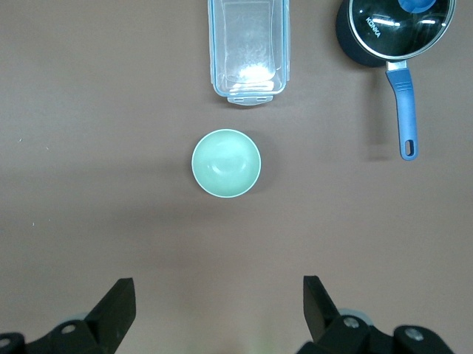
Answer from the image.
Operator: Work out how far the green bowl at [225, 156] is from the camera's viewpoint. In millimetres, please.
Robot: About 599 mm
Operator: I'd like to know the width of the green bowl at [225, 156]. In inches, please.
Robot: About 5.4 in
